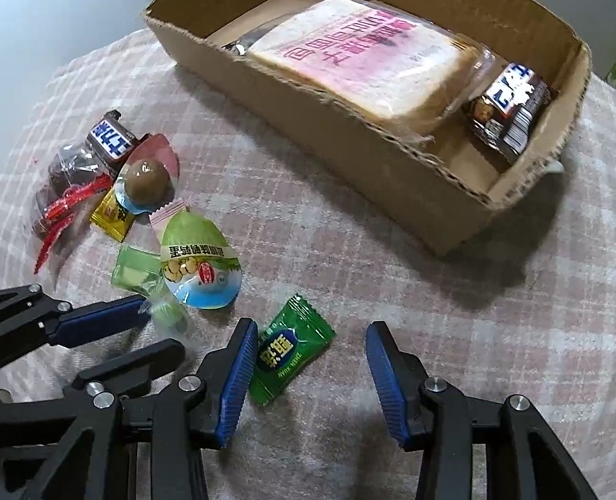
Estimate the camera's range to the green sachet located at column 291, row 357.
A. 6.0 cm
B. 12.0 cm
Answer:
B.
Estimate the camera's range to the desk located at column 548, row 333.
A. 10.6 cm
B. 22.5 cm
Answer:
A.
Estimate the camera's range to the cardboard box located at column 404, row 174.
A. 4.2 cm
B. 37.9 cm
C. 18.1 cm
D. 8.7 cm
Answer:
D.
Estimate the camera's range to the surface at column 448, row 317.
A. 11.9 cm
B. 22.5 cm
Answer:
A.
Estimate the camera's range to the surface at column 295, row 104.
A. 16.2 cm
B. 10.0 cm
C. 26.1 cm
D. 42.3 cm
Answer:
B.
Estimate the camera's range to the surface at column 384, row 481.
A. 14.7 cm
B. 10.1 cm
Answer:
B.
